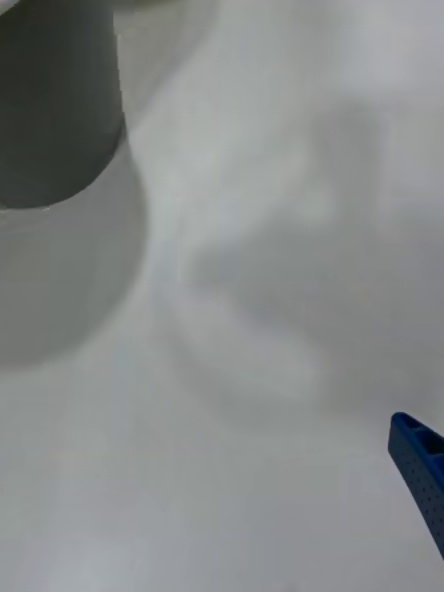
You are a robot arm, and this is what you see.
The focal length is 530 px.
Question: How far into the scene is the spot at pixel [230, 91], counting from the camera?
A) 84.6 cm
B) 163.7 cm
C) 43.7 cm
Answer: C

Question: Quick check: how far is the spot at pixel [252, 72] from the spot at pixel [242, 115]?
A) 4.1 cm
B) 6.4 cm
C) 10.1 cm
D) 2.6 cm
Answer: A

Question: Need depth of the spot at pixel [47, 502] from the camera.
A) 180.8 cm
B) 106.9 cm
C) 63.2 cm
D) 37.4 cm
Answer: D

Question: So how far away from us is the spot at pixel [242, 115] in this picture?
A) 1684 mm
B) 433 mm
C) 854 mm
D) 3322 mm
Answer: B

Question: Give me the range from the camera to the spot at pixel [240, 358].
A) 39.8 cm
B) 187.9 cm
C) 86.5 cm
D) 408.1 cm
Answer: A

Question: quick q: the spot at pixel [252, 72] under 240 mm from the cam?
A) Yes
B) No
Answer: B

